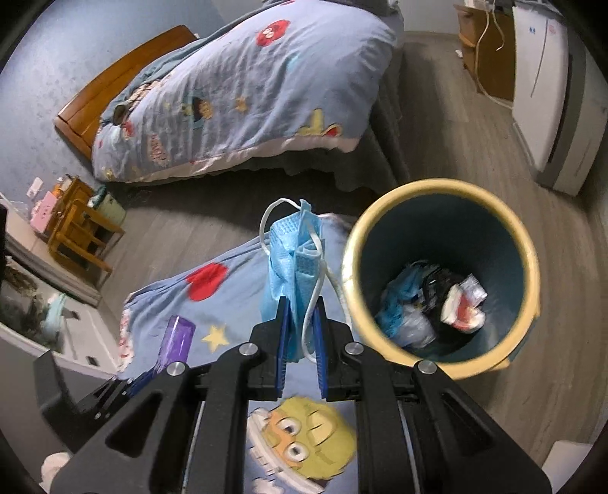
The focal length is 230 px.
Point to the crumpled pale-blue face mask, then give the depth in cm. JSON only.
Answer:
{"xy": [293, 262], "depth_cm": 12.0}

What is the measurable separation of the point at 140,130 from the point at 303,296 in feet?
3.280

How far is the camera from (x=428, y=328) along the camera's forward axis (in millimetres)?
352

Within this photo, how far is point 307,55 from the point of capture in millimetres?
248

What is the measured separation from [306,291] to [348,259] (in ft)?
0.551

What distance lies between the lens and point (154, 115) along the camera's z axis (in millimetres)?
598

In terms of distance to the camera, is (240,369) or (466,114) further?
(466,114)

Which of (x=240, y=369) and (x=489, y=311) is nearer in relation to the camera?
(x=240, y=369)

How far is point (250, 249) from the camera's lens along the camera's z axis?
0.368m

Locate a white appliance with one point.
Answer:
[547, 95]

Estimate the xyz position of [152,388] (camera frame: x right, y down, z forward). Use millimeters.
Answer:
(-47, 44, 53)

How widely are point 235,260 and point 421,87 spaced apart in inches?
48.29

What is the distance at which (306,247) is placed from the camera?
0.122 m

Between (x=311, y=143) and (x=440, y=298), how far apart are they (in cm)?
31.5

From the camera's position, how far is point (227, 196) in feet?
2.882

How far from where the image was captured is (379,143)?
0.416m

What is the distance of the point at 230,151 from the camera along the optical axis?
0.503 m

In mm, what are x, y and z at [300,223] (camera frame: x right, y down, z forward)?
(-1, -14, 128)

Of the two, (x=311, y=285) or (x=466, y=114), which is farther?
(x=466, y=114)

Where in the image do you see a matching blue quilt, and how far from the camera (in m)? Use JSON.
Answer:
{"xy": [247, 95], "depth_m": 0.387}
